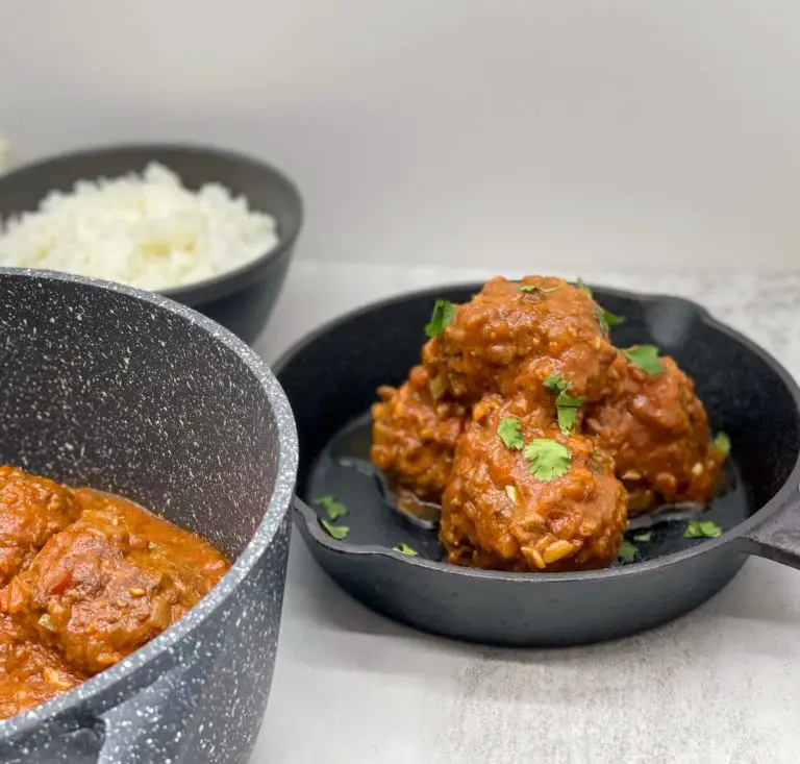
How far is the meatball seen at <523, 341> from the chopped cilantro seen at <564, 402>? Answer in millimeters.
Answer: 23mm
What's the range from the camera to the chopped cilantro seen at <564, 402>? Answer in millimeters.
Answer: 481mm
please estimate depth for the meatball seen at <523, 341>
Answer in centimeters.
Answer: 48.4cm
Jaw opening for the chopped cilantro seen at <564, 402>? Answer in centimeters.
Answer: 0.9cm
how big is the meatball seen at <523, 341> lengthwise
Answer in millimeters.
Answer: 56mm
